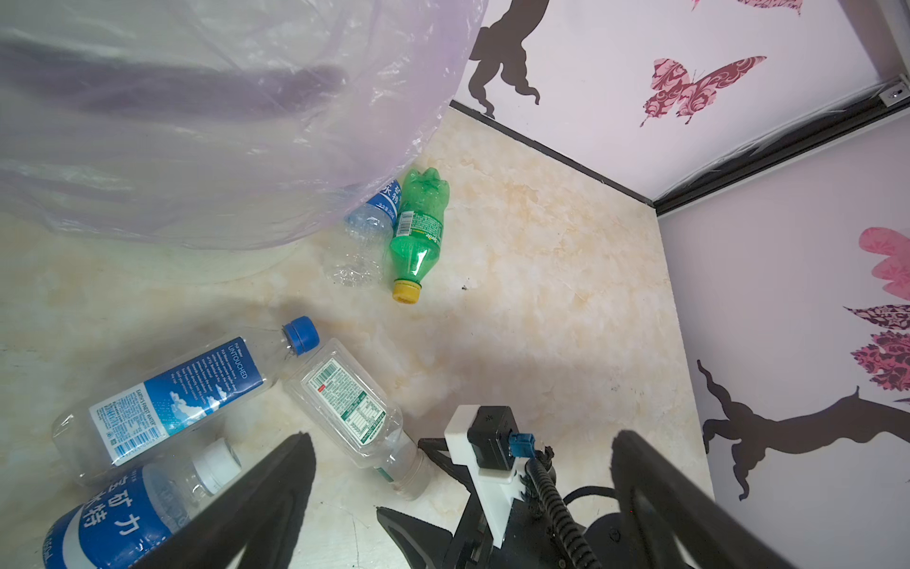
[request] Say someone nudges the blue-capped bottle at (118, 429) straight away from the middle of the picture. Would it slide left or right?
[reply] left
[request] If the camera were focused on the green bottle at (415, 243), would switching to the blue-capped bottle at (118, 429) mean focusing nearer?
[reply] yes
[request] The blue-capped bottle at (118, 429) is not as close as the green bottle at (415, 243) to which side edge of the photo, left or right?
[reply] right
[request] Suppose a hand presses on the camera-view left side of the white-capped bottle at (333, 388) and shoves it sideways; will the white-capped bottle at (333, 388) go toward the gripper or away from the gripper?
[reply] toward the gripper
